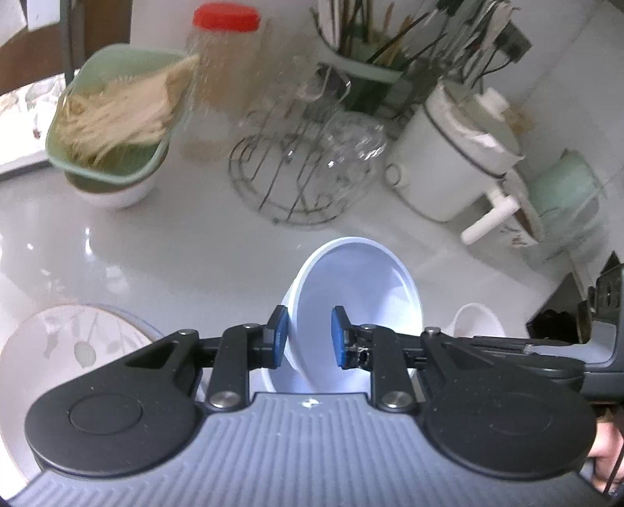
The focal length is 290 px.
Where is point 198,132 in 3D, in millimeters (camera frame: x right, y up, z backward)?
(-137, 137, -317)

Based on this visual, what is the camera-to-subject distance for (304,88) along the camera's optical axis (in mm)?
296

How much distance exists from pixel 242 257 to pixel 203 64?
23.3cm

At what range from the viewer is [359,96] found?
43.4 cm

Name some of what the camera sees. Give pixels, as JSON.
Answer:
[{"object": "wire glass rack", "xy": [296, 172]}, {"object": "patterned plate", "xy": [59, 351]}]

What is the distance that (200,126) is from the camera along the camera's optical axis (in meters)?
0.314

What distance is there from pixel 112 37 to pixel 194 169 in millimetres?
217

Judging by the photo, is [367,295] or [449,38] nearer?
[367,295]

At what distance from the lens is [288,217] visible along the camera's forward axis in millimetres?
341

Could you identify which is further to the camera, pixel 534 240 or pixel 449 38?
pixel 534 240

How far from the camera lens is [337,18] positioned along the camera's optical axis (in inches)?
11.65

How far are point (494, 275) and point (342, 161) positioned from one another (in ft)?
1.176

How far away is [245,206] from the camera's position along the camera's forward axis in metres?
0.332

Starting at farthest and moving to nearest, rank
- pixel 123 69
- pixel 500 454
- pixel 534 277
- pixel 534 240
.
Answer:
pixel 534 277 > pixel 534 240 > pixel 123 69 > pixel 500 454

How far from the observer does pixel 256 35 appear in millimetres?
303

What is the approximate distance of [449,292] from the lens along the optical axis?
383mm

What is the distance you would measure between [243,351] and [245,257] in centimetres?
22.1

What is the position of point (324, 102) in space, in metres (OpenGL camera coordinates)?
(0.013, 0.159, -0.301)
